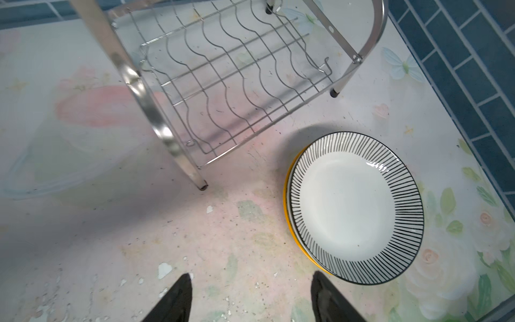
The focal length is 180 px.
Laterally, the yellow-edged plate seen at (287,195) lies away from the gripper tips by 5.0 cm right.
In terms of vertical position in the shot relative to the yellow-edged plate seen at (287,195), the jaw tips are further down.
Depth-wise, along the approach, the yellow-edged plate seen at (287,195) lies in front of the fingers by 15.1 cm.
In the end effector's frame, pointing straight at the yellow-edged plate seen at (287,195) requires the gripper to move down.
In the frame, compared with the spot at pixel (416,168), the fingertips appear lower.
